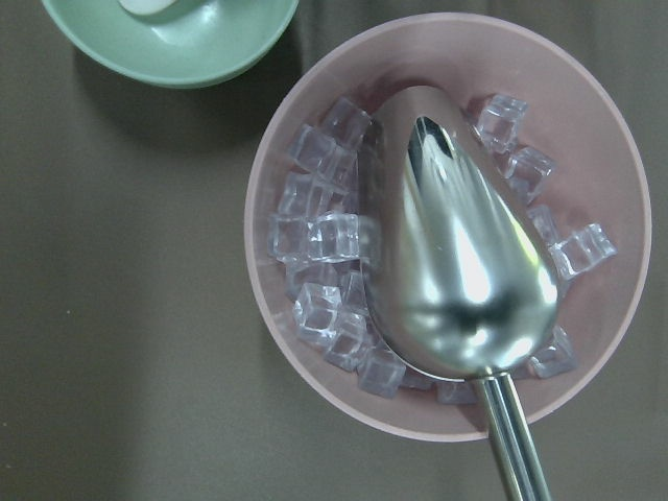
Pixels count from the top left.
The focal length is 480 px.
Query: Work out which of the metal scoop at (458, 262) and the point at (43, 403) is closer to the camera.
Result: the metal scoop at (458, 262)
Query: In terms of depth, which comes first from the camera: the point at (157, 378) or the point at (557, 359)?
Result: the point at (557, 359)
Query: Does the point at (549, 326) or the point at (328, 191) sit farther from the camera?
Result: the point at (328, 191)
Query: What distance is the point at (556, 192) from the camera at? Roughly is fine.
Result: 288 mm
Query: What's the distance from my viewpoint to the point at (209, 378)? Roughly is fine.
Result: 304 mm
